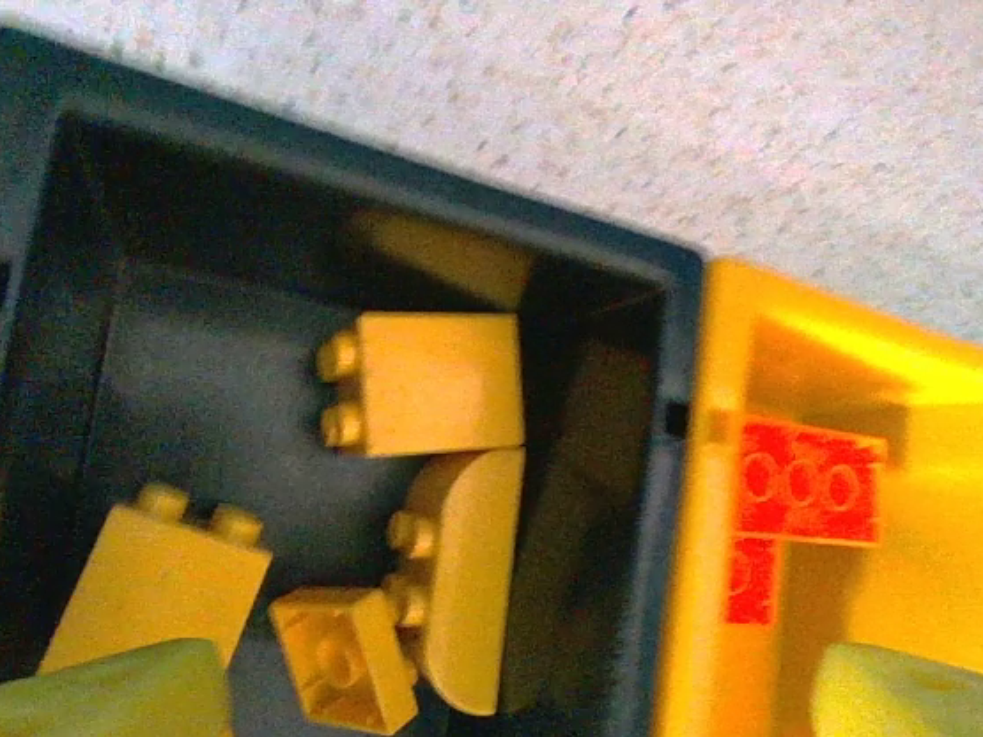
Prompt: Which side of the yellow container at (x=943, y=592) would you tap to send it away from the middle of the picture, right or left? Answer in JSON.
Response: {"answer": "left"}

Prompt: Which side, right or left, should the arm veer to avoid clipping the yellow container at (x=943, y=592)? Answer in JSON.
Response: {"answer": "left"}

